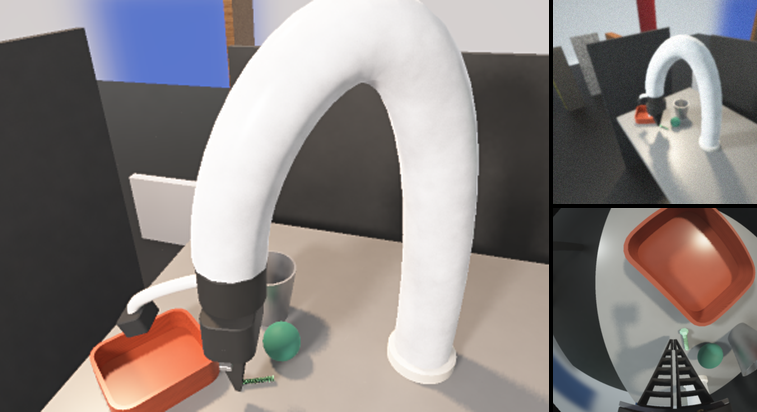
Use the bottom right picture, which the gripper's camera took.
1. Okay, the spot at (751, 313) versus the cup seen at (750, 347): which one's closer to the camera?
the cup seen at (750, 347)
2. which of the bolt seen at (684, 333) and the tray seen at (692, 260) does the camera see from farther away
the bolt
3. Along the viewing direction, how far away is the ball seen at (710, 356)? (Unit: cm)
roughly 12.1 cm
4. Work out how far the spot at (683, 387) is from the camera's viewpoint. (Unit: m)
roughly 0.274 m
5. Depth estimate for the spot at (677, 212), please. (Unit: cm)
roughly 6.9 cm
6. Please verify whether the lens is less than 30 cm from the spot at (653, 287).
yes
